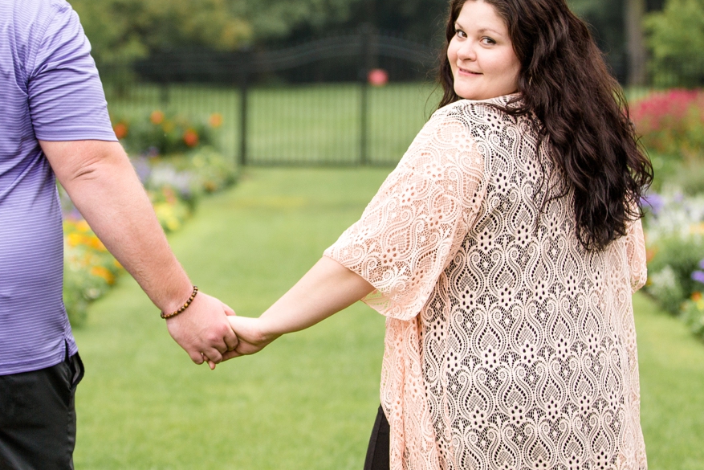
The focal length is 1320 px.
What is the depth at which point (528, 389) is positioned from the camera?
2.38 meters

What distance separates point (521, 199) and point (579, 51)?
1.06 feet

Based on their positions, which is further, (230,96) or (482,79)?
(230,96)

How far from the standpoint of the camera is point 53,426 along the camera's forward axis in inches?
93.0

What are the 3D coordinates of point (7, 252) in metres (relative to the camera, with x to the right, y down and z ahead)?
(-0.60, 0.03, 2.26)

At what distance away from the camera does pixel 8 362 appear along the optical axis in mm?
2280

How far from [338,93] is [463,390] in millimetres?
30018

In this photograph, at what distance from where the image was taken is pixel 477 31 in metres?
2.44

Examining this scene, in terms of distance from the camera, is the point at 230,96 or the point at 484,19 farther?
the point at 230,96

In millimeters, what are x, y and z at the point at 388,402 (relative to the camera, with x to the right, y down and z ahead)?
(66, 306, 2450)

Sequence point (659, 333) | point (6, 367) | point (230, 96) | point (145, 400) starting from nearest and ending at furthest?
point (6, 367) → point (145, 400) → point (659, 333) → point (230, 96)

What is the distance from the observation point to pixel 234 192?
15.1 meters

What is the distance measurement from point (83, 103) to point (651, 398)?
441 cm

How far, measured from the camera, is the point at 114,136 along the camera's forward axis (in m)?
2.34

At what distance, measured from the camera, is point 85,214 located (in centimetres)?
236

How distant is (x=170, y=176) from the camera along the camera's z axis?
13558mm

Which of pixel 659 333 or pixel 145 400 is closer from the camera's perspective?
pixel 145 400

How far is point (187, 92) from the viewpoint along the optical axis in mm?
26135

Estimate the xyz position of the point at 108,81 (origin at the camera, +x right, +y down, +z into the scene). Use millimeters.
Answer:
(-3828, -2412, 20531)

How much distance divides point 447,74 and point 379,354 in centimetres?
436

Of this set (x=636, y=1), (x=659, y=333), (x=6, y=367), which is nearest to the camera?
(x=6, y=367)

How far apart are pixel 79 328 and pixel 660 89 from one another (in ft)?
42.5

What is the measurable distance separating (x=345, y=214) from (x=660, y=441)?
7.79 meters
